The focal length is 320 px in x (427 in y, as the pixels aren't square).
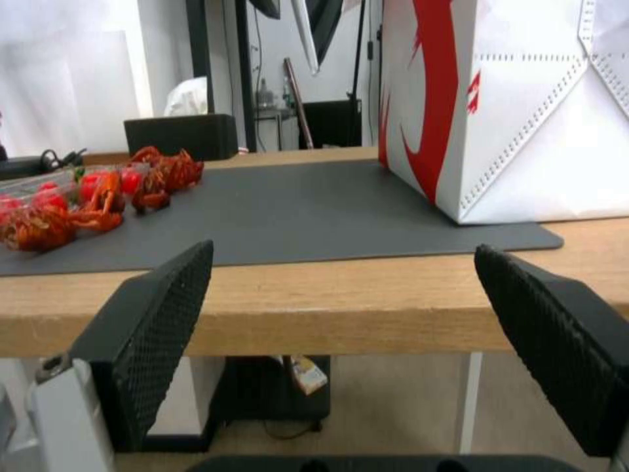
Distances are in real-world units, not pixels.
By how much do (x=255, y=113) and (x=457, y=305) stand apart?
1811 mm

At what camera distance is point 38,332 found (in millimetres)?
197

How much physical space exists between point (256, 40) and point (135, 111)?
1.979m

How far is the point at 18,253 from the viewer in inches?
11.03

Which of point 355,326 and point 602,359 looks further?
point 355,326

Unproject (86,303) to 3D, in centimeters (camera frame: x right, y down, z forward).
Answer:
(-14.7, 3.3, 20.3)

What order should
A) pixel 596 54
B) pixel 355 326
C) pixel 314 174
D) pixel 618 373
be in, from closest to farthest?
pixel 618 373, pixel 355 326, pixel 596 54, pixel 314 174

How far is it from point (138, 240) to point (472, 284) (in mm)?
281

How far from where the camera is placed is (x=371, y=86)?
259.5cm

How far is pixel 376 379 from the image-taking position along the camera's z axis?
1.355 m

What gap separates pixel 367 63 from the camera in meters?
2.596

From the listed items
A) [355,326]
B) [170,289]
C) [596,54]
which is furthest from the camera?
[596,54]

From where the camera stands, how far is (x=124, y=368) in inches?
3.02

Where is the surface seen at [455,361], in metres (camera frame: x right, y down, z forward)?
(0.634, 0.429, 1.421)

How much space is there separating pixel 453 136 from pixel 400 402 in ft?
3.795

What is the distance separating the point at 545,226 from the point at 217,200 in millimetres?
348

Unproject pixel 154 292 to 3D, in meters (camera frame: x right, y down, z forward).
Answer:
(-0.047, 0.013, 0.093)

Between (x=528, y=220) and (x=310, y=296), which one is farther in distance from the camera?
(x=528, y=220)

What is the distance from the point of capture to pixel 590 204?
0.851 ft

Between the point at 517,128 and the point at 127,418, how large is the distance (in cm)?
28.4

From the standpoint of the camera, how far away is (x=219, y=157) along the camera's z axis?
2.432 ft

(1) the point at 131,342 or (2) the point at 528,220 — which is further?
(2) the point at 528,220

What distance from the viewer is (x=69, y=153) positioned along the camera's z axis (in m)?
0.808
